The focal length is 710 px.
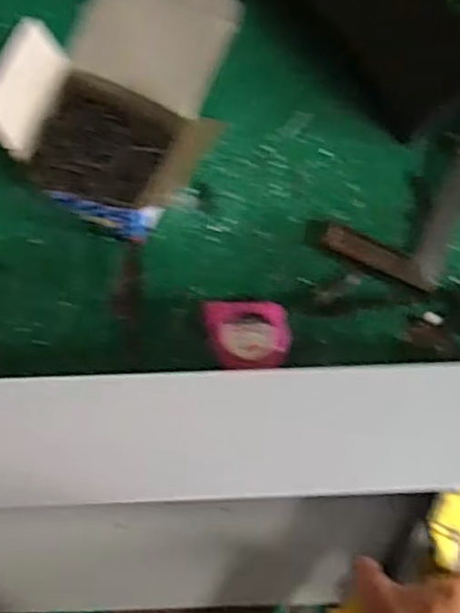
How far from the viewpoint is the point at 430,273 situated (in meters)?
0.689

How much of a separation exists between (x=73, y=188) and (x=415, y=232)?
32.6 cm

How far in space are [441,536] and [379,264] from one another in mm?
253

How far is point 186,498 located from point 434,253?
33.2 centimetres

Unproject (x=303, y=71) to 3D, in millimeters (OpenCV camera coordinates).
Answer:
(72, -230, 723)

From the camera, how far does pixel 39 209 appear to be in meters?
0.654

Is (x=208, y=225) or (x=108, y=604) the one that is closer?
(x=108, y=604)

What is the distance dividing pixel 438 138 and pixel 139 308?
330 millimetres

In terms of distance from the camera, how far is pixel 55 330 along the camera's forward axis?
2.113 ft

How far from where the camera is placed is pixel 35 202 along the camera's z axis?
0.654 m

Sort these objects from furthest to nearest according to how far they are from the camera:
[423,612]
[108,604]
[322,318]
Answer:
1. [322,318]
2. [108,604]
3. [423,612]

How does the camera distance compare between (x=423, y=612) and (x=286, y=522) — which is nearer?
(x=423, y=612)

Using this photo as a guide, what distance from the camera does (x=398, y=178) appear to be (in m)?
0.700

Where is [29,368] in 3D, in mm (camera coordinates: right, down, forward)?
(-181, 57, 636)

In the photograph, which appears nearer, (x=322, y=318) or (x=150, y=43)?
(x=150, y=43)

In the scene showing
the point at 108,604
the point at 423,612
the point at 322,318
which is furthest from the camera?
the point at 322,318

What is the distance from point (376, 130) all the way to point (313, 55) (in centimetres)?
9.6

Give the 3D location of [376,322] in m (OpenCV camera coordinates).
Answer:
(0.138, 0.017, 0.677)

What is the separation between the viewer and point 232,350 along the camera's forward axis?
0.641 m

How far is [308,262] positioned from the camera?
678mm

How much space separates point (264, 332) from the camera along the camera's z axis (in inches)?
24.99

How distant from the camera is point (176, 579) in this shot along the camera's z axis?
2.013 ft
